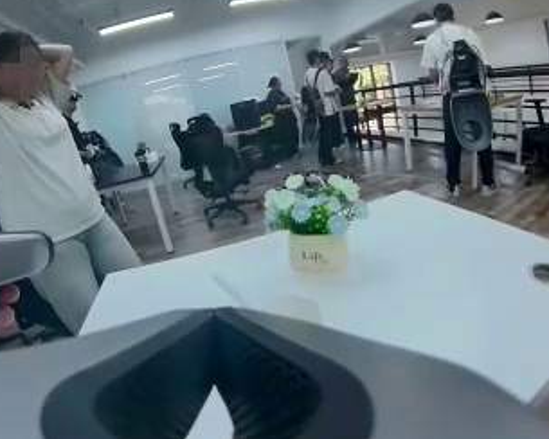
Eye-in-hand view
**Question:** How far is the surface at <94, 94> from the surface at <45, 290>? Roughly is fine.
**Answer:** approx. 499 centimeters

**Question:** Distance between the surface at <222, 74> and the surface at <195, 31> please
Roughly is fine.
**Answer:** approx. 103 centimeters

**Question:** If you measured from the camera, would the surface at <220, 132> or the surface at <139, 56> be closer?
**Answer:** the surface at <220, 132>

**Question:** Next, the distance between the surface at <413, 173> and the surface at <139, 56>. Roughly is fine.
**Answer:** approx. 495 centimeters

